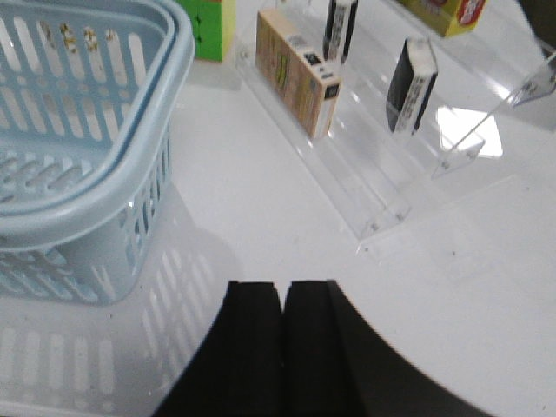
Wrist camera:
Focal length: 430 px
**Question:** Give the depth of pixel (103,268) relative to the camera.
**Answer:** Around 30.4 cm

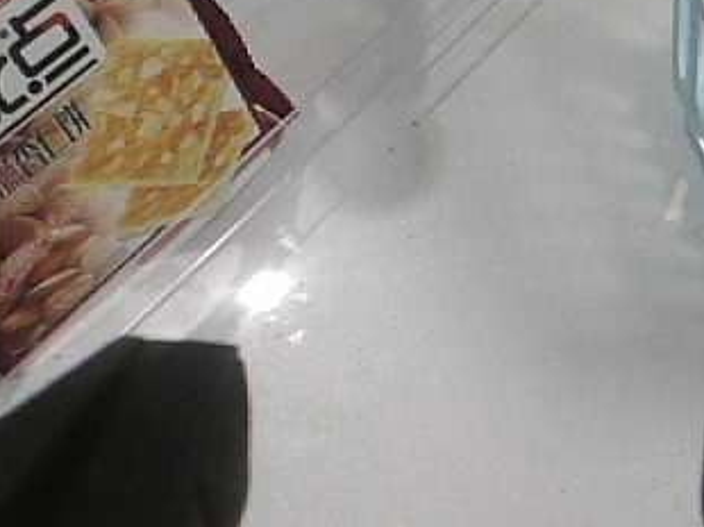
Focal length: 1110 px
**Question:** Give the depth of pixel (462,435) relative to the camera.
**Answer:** Around 39.3 cm

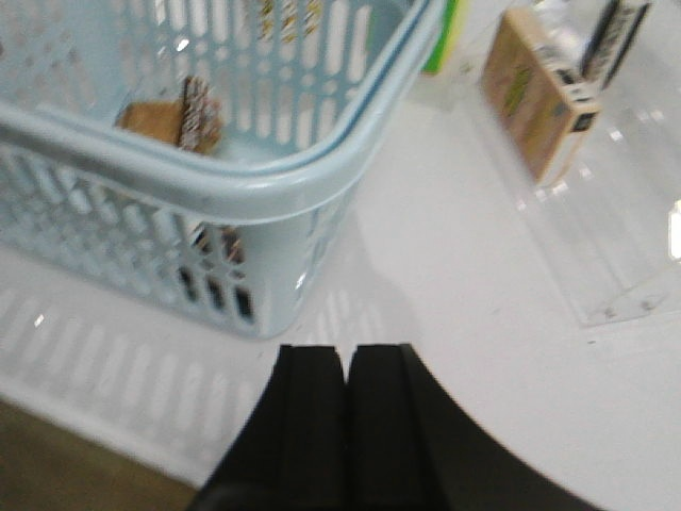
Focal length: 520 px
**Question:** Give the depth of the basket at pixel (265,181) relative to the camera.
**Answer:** Around 21.0 cm

